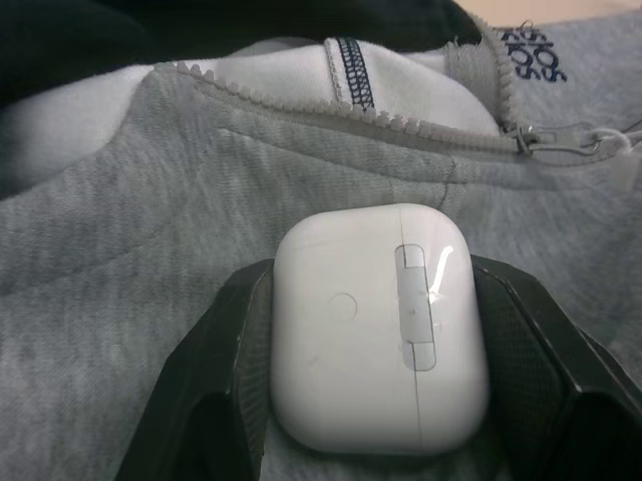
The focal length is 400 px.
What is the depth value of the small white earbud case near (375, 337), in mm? about 80mm
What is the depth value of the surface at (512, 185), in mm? about 106mm
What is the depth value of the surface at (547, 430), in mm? about 61mm
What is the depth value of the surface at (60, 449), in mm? about 71mm
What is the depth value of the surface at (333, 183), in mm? about 101mm
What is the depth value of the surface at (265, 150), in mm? about 100mm
